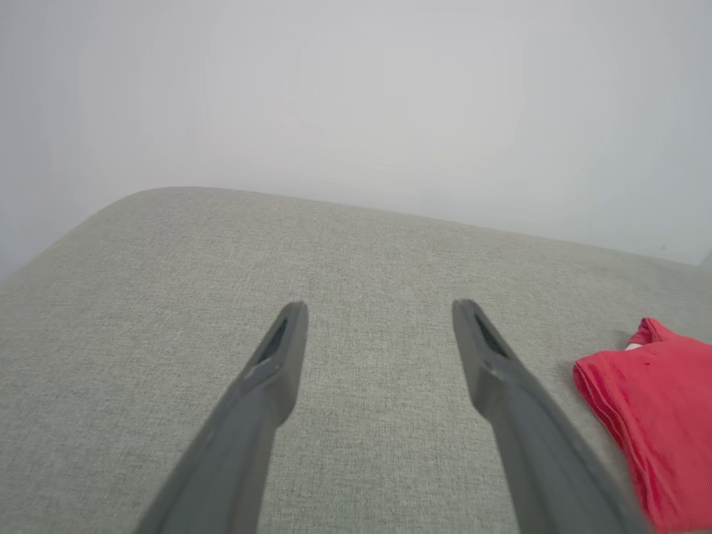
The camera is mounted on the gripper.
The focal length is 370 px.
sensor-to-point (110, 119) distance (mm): 579
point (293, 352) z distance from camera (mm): 88
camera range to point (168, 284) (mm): 311
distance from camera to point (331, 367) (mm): 249
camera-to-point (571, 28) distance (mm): 478
